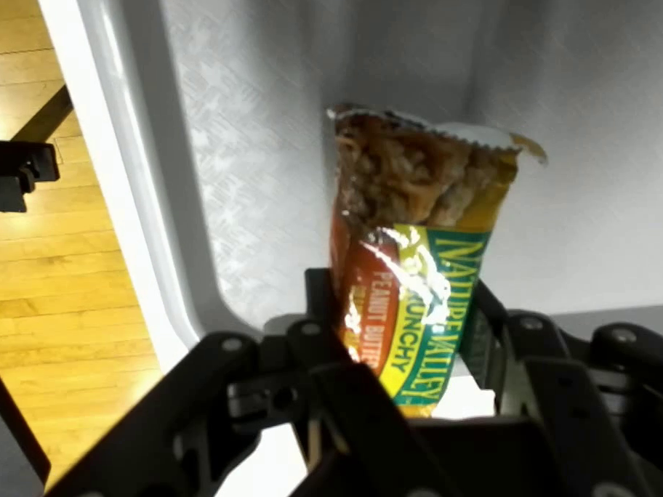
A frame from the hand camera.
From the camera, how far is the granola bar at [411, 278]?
14.2 centimetres

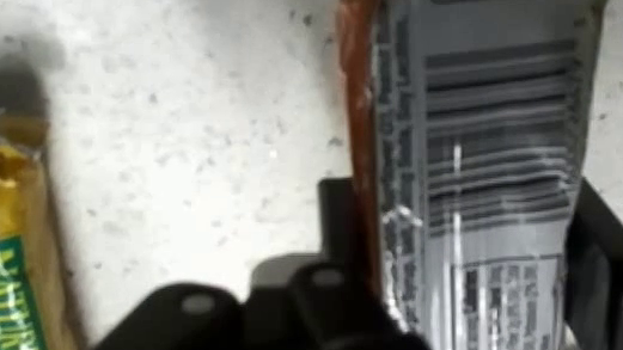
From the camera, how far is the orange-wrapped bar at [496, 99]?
13.6 centimetres

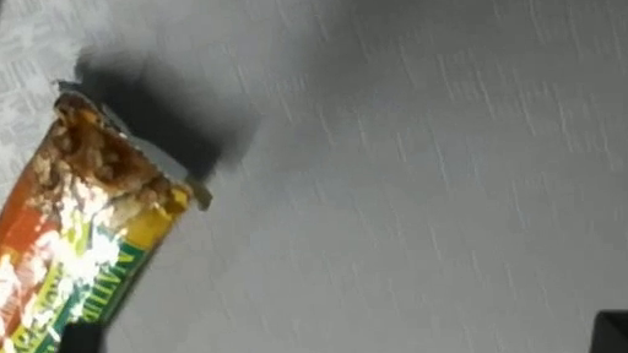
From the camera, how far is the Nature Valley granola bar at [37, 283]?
23.8 centimetres

